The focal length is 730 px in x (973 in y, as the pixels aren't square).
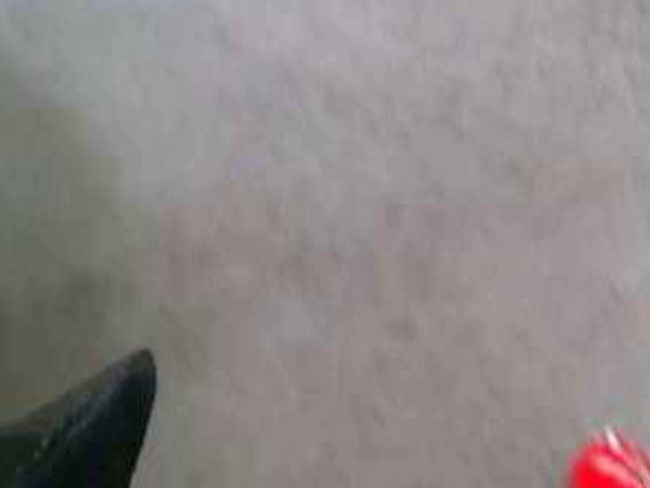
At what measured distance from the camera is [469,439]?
28.3cm

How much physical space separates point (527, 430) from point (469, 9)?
8.32 inches

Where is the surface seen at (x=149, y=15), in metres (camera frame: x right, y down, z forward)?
(-0.090, -0.088, 0.406)

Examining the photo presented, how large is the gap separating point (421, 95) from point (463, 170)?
43 mm

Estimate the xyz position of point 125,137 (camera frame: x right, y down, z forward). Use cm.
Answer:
(-9.0, -3.5, 35.3)

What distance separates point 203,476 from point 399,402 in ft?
0.261

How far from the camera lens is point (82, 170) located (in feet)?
1.117

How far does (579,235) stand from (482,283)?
5.8cm

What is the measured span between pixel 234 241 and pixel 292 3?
14.1cm

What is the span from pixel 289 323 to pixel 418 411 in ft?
0.193

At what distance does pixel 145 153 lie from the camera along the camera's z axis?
0.349m

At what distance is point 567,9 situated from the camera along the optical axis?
43.9 cm

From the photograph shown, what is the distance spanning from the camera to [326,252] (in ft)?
1.055

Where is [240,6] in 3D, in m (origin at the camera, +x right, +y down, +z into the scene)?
(-0.044, -0.095, 0.414)

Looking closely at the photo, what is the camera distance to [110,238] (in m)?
0.319

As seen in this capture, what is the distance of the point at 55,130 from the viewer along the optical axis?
354 mm

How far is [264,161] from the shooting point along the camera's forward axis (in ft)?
1.148

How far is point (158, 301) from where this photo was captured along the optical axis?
0.303m
